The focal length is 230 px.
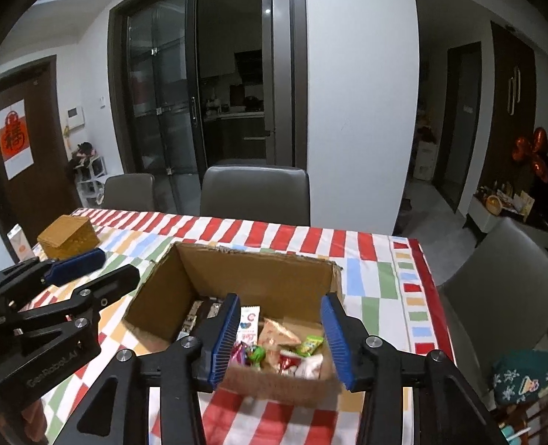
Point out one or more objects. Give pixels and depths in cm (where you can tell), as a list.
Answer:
- red packet (289,362): 27.3 cm
- green pouch (529,378)

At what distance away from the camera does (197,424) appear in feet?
0.13

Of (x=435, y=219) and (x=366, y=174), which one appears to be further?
(x=435, y=219)

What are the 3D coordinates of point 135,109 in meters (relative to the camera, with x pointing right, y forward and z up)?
(-1.155, 1.486, 0.961)

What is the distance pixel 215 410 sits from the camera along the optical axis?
0.762ft

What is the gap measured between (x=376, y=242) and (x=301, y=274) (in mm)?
341

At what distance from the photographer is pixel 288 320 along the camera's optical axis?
35.1 centimetres

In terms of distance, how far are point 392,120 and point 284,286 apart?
3.777 ft

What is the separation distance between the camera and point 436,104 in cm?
236.7

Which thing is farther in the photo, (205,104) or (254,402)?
(205,104)

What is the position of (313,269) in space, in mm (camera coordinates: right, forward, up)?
(49, 280, -59)

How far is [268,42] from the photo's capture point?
1.16 metres

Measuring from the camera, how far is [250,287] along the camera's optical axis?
1.071ft

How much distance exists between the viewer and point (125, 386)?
0.05 meters

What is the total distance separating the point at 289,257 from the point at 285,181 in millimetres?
466

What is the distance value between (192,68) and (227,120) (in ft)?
6.99

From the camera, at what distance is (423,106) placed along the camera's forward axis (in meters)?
2.71

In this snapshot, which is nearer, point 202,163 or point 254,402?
point 254,402
